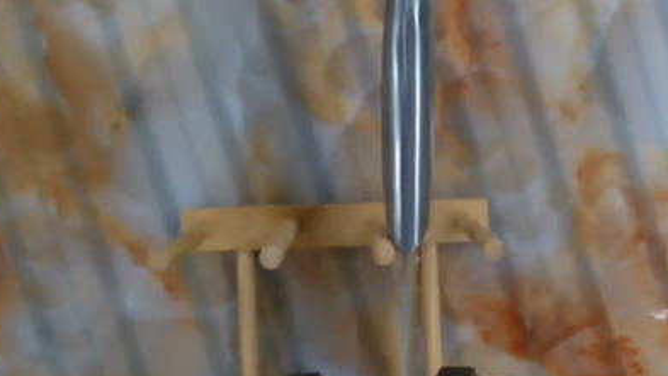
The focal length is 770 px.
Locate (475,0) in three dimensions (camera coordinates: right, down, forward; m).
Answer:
(0.074, -0.099, 0.400)

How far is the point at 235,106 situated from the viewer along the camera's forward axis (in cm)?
40.8

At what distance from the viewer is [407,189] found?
312 mm

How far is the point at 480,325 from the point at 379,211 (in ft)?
0.276

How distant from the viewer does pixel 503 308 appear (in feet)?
1.338

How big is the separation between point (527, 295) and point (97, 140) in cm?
24.1

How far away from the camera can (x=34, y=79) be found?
0.411 metres

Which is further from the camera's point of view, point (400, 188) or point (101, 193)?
point (101, 193)

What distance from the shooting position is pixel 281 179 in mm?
409

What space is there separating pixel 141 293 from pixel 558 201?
0.742 ft

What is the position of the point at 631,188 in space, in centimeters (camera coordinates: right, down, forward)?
(15.9, 0.0, 40.2)

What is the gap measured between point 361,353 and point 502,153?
130mm

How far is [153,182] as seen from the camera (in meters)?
0.412

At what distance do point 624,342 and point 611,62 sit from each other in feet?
0.495

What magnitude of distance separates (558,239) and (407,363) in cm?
10.5

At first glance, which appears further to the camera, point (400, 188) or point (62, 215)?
point (62, 215)

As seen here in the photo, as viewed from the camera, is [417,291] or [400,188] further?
[417,291]

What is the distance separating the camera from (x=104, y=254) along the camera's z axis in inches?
16.30

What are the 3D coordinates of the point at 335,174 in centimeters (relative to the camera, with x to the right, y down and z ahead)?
(0.1, -0.7, 40.8)

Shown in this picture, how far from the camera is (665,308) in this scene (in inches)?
15.94

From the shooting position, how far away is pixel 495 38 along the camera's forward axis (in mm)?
401
